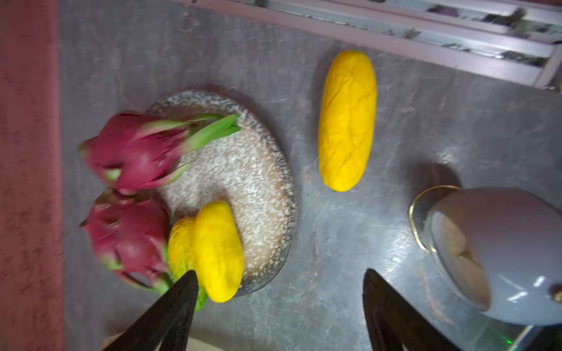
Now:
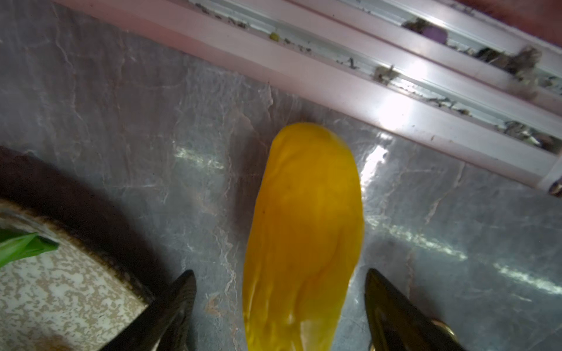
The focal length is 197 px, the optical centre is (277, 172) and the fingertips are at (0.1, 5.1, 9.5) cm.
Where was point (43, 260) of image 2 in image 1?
[229, 140]
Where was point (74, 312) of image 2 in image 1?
[236, 172]
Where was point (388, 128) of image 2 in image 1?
[409, 56]
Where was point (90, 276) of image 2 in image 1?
[249, 148]
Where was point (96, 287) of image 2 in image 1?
[250, 155]
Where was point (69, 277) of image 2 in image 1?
[239, 149]
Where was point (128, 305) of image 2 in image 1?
[264, 166]
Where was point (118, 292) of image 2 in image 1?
[261, 157]
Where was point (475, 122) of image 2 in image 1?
[472, 52]
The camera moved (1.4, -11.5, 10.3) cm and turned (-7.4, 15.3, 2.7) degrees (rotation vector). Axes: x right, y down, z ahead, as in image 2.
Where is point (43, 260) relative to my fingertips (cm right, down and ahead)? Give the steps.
In image 1: (229, 140)
Lens distortion: small
Corrected for the turn = (229, 140) rotated by (7.4, -15.3, -2.7) degrees = (163, 112)
Disparity in y = 112 - 260 = -148 px
Pixels from centre = 112 - 172 = -60 px
Depth = (focal length · move down - pixels from centre · move ahead) / disparity = (197 · (-11.5) - (-60) · 10.3) / (-148) = (-2265.5 - (-618)) / (-148) = -1647.5 / (-148) = 11.1 cm
Right of the camera ≈ -13.2 cm
Down from the camera ≈ 4.7 cm
From the fingertips = (right, down, depth) - fingertips = (-13.2, 4.7, 11.1) - (0.1, 5.1, 9.5) = (-13.3, -0.4, 1.6) cm
Between the fingers? no
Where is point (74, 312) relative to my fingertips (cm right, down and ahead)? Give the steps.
In image 1: (236, 172)
Lens distortion: small
Corrected for the turn = (236, 172) rotated by (7.4, -15.3, -2.7) degrees = (175, 148)
Disparity in y = 148 - 312 = -164 px
Pixels from centre = 148 - 172 = -24 px
Depth = (focal length · move down - pixels from centre · move ahead) / disparity = (197 · (-11.5) - (-24) · 10.3) / (-164) = (-2265.5 - (-247.2)) / (-164) = -2018.3 / (-164) = 12.3 cm
Right of the camera ≈ -12.7 cm
Down from the camera ≈ 8.2 cm
From the fingertips = (right, down, depth) - fingertips = (-12.7, 8.2, 12.3) - (0.1, 5.1, 9.5) = (-12.8, 3.1, 2.8) cm
Between the fingers? no
